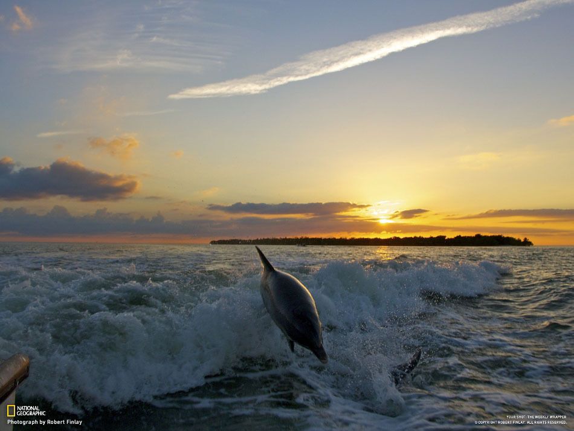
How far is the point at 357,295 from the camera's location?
44.2 feet

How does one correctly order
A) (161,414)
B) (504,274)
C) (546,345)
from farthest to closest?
(504,274) → (546,345) → (161,414)

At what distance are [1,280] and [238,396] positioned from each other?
8169mm

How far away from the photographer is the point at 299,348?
8242mm

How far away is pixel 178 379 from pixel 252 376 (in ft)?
4.50

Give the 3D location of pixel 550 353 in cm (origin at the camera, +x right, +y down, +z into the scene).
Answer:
(638, 334, 839)

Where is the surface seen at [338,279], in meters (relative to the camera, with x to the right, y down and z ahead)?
(2.10, 2.63, 14.22)

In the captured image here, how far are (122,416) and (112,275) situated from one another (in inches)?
258

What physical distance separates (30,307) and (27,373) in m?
5.94

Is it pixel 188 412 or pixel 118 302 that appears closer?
pixel 188 412

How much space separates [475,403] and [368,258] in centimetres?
2355

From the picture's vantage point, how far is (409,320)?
38.3 ft

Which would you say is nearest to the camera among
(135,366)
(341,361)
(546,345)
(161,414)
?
(161,414)

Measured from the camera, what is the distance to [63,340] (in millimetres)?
6336

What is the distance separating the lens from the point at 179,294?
946 centimetres

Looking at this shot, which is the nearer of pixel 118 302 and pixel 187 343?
pixel 187 343

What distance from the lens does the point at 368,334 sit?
9.62 m

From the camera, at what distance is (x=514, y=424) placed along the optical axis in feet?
16.8

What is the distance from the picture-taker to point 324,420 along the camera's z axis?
16.9ft

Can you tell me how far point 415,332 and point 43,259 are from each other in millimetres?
17391

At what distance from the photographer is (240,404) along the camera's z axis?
556cm

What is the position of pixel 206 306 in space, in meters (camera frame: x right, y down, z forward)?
(-1.91, 2.15, 8.20)

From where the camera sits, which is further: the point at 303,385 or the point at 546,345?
the point at 546,345
